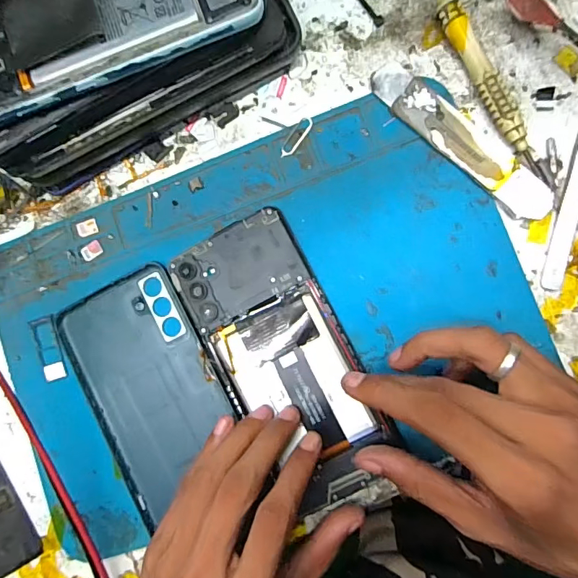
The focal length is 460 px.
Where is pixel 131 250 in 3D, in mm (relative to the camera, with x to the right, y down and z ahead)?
(-94, -23, 273)

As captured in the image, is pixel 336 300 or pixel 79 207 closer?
pixel 336 300

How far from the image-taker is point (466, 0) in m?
0.250

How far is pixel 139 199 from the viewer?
275 mm

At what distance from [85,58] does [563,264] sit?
0.825ft

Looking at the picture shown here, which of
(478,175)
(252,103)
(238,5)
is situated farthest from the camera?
(252,103)

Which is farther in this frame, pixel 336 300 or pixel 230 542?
pixel 336 300

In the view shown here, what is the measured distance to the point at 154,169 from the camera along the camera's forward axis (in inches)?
10.77

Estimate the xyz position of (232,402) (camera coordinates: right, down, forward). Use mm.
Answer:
(-31, 63, 254)

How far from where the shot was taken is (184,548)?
20.3 cm

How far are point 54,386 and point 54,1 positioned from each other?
20.6 cm

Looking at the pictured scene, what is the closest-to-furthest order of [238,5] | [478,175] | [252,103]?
[238,5]
[478,175]
[252,103]

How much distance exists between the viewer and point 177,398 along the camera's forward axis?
0.871ft

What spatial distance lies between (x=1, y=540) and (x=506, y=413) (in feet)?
0.974

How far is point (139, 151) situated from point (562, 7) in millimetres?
248

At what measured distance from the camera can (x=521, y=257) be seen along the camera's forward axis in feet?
0.799

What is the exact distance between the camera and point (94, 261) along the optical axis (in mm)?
276

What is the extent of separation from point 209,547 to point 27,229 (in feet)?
0.709

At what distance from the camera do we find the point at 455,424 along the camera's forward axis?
177 mm

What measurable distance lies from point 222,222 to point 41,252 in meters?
0.116

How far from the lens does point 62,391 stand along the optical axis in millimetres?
281

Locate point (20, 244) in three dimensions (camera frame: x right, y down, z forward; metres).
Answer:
(-0.166, -0.028, 0.284)

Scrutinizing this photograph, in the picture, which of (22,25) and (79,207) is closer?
(22,25)
